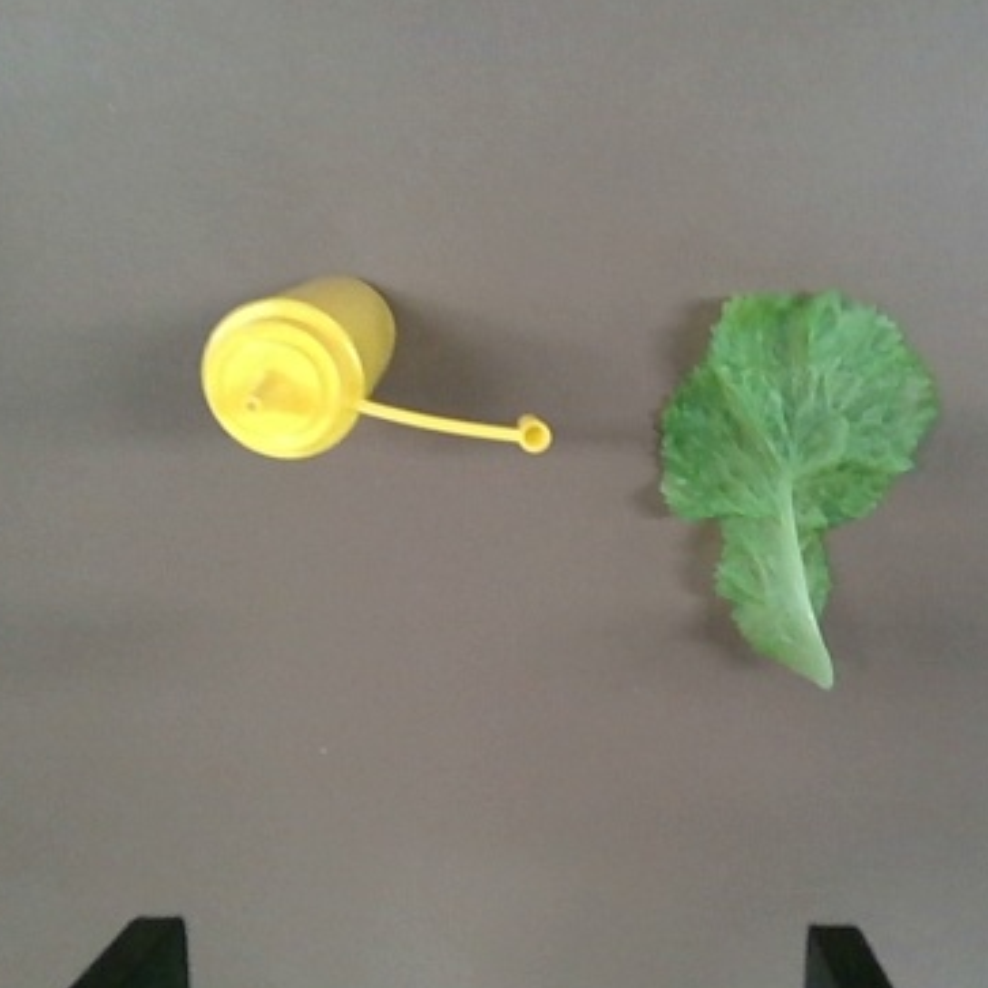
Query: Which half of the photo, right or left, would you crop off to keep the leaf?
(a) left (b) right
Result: (a)
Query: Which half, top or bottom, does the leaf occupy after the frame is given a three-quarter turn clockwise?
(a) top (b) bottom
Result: (a)
